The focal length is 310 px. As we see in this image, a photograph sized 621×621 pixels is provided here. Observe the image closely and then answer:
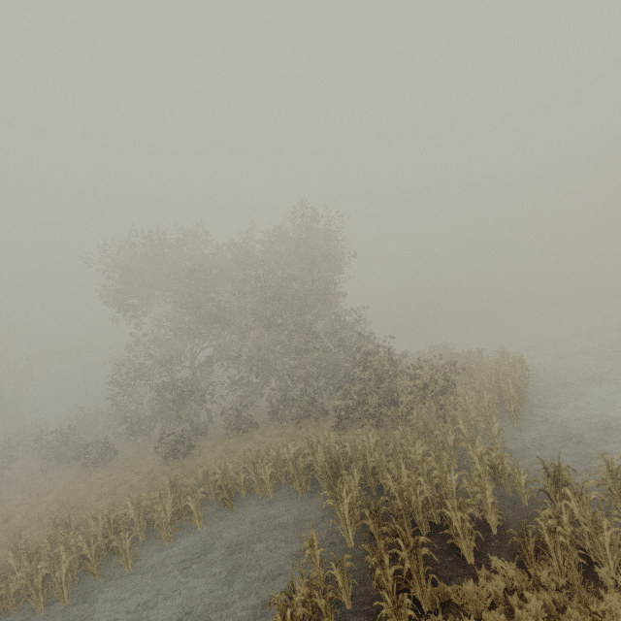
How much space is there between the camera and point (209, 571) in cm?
998

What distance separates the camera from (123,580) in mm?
10531

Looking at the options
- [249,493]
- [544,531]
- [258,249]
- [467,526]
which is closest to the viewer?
[544,531]

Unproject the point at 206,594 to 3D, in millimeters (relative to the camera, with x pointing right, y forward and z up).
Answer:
(-3058, 9102, -8319)

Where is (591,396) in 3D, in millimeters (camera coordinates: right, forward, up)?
(14503, 16031, -4434)

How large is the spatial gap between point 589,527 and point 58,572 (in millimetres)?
15138

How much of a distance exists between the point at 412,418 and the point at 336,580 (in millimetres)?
10064

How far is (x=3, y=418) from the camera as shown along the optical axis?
3484cm

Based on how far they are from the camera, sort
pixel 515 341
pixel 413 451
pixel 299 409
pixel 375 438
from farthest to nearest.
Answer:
pixel 515 341 > pixel 299 409 > pixel 375 438 > pixel 413 451

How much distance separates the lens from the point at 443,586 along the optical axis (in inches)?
286

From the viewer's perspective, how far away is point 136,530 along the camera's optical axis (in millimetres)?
13500

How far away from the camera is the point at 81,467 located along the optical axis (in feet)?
77.8

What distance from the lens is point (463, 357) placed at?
2498cm

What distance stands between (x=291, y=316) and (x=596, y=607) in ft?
56.6

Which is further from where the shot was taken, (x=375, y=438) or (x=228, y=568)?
(x=375, y=438)

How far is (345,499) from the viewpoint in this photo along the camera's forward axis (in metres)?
9.61

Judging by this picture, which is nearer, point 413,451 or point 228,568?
point 228,568

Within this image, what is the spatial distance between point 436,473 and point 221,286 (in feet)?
74.9

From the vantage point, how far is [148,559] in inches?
447

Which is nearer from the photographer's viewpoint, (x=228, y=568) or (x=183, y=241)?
(x=228, y=568)

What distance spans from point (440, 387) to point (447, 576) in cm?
975

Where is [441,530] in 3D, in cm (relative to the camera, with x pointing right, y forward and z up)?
(393, 929, -657)
